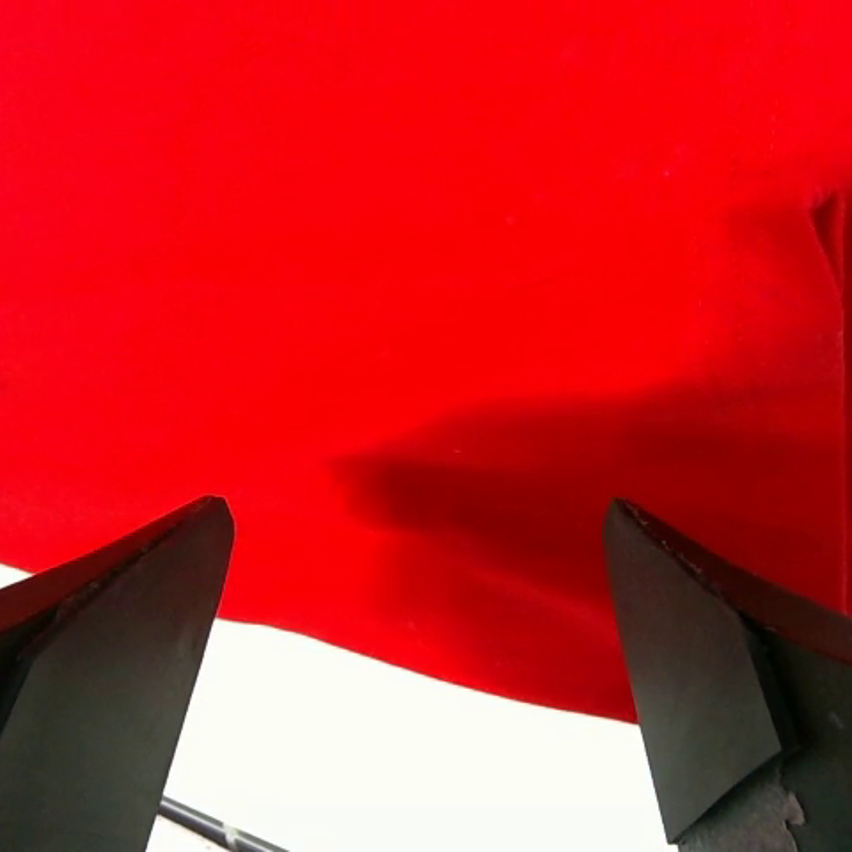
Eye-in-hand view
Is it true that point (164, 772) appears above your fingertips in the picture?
no
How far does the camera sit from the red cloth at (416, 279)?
164mm
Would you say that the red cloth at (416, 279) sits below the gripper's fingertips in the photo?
no
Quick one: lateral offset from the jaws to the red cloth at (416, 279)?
1mm left
